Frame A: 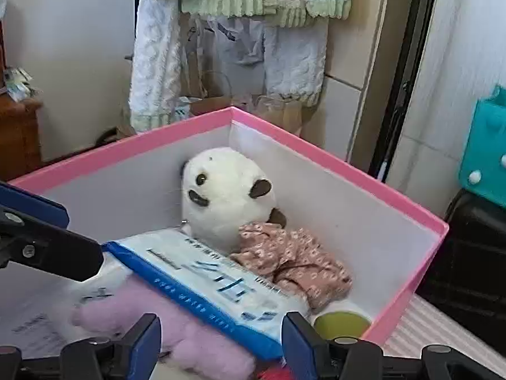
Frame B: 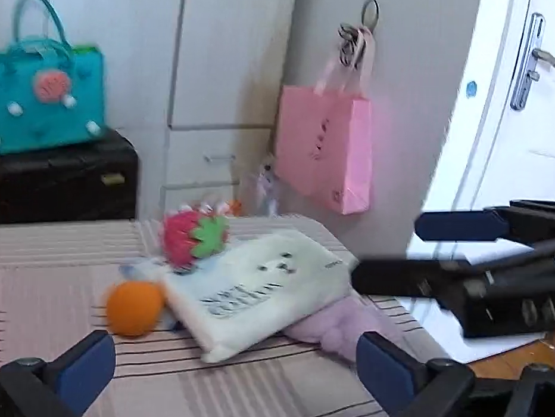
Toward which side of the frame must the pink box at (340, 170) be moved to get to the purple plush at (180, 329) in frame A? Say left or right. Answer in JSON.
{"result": "left"}
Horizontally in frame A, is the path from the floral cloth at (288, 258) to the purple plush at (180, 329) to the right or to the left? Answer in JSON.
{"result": "left"}
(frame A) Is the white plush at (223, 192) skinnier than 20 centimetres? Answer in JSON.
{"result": true}
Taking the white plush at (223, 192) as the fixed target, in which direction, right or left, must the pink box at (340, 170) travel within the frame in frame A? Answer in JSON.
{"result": "left"}
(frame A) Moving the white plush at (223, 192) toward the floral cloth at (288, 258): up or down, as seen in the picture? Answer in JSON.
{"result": "down"}
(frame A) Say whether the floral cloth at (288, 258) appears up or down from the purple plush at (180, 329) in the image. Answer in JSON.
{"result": "up"}
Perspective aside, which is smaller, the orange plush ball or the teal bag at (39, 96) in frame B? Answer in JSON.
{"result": "orange plush ball"}
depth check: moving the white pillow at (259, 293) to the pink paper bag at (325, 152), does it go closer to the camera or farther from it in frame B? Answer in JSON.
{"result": "farther"}
